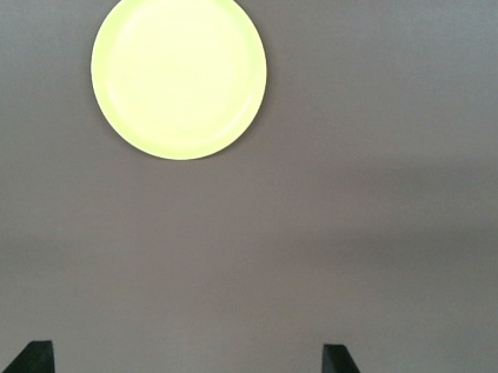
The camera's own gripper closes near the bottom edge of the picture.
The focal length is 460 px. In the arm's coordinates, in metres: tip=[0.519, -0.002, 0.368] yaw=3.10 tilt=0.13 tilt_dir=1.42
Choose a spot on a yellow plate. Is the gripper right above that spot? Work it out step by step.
Yellow plate: pixel (179, 68)
Going straight down, the gripper lands at: (214, 165)
Error right in the picture ≈ -0.037 m
Error up in the picture ≈ 0.108 m
Picture right, in the arm's axes = (cos(yaw), sin(yaw)) = (cos(3.10), sin(3.10)) = (-0.999, 0.042)
Picture up, in the arm's axes = (-sin(yaw), cos(yaw)) = (-0.042, -0.999)
Move = error right × picture right + error up × picture up = -0.037 × (-0.999, 0.042) + 0.108 × (-0.042, -0.999) = (0.032, -0.109) m
New position = tip + move = (0.519, -0.002) + (0.032, -0.109) = (0.551, -0.111) m
Length of the move = √(0.032² + (-0.109)²) = 0.114 m
Lined up (within 0.02 m)? 0.114 ≥ 0.02, so no
